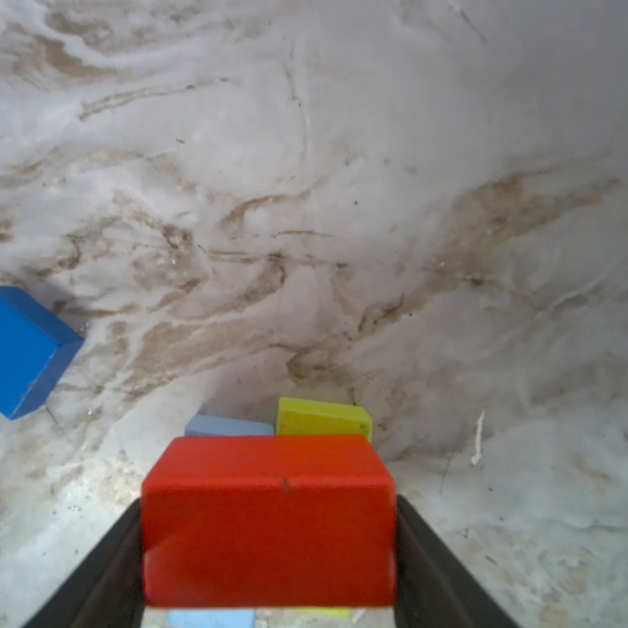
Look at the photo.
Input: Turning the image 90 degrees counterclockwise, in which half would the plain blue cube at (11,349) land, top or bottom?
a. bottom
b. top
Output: a
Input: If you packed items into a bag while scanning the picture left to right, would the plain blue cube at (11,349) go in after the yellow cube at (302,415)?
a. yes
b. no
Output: b
